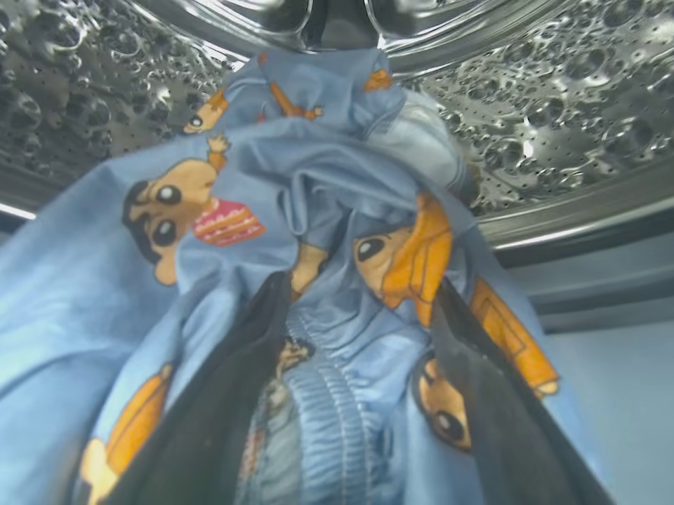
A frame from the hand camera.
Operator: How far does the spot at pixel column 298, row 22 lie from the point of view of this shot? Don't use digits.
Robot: thirty-two centimetres
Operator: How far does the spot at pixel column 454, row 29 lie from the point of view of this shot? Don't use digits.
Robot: twenty-eight centimetres
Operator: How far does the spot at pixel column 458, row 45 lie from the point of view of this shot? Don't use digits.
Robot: twenty-eight centimetres
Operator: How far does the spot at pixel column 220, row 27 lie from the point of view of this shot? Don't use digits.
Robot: thirty-two centimetres
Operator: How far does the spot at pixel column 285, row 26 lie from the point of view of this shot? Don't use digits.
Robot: thirty-two centimetres
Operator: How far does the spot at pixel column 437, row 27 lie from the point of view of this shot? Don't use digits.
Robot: twenty-nine centimetres
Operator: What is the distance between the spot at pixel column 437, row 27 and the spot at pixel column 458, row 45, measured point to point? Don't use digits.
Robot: three centimetres
